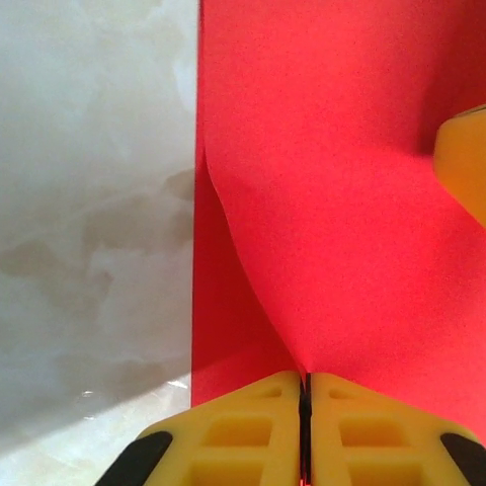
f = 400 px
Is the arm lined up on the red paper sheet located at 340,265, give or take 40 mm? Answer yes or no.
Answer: Yes
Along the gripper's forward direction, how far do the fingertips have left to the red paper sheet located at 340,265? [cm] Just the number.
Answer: 2.9
